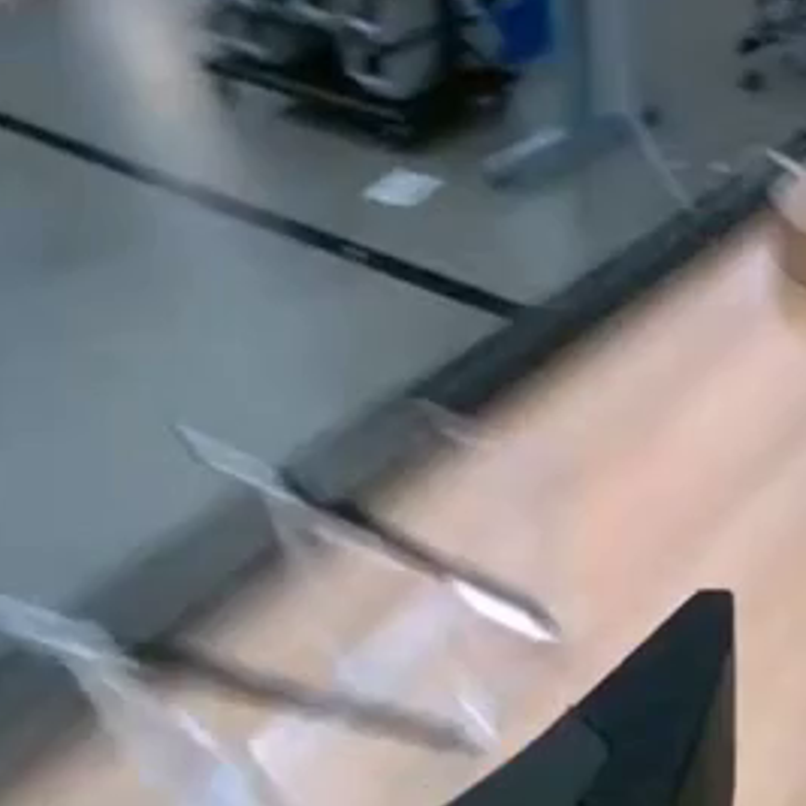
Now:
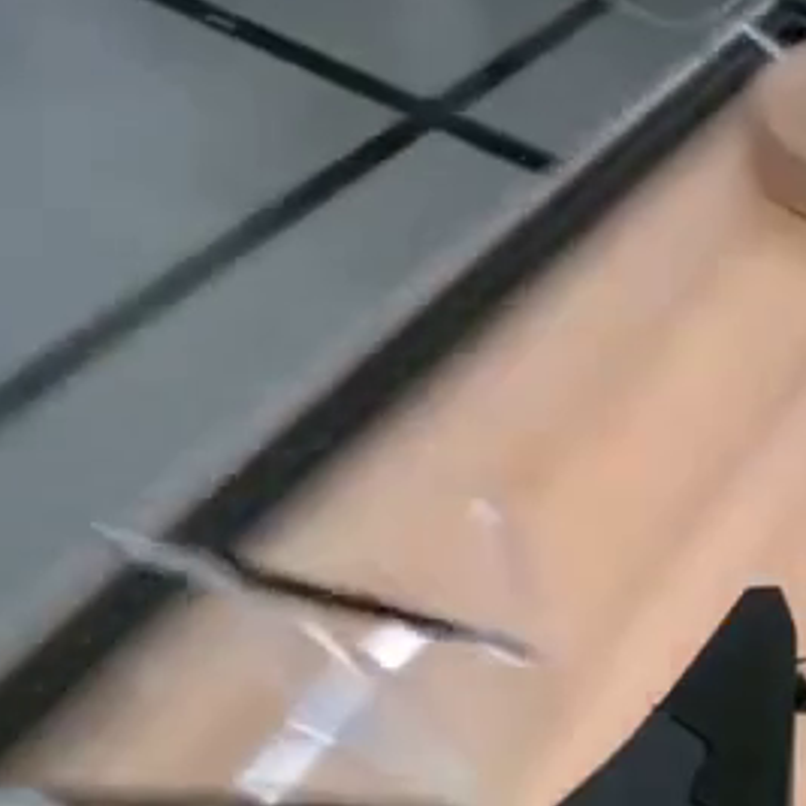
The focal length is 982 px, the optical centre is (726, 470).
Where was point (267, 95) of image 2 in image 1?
[386, 309]
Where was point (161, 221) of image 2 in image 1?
[287, 418]
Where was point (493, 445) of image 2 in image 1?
[532, 472]
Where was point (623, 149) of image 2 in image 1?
[661, 250]
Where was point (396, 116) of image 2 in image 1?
[499, 321]
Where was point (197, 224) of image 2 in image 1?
[318, 419]
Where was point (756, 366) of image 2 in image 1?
[774, 408]
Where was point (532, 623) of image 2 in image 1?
[555, 607]
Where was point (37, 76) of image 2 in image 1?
[195, 305]
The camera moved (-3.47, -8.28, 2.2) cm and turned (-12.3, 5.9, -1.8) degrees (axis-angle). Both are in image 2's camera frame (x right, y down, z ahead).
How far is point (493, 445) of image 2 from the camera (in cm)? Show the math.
In image 1: (532, 472)
Lens distortion: small
Without the rotation = (532, 472) rotated by (12.3, -5.9, 1.8) degrees = (421, 247)
Disparity in y = 247 - 445 = -198 px
Pixels from centre = 247 - 470 = -223 px
Depth = (focal length * move down - pixels from centre * move ahead) / disparity = (982 * (-8.28) - (-223) * 2.2) / (-198) = (-8130.96 - (-490.6)) / (-198) = -7640.36 / (-198) = 38.6 cm
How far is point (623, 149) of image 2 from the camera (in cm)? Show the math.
In image 1: (661, 250)
Lens distortion: small
Without the rotation = (661, 250) rotated by (12.3, -5.9, 1.8) degrees = (560, 5)
Disparity in y = 5 - 149 = -144 px
Pixels from centre = 5 - 470 = -465 px
Depth = (focal length * move down - pixels from centre * move ahead) / disparity = (982 * (-8.28) - (-465) * 2.2) / (-144) = (-8130.96 - (-1023)) / (-144) = -7107.96 / (-144) = 49.4 cm
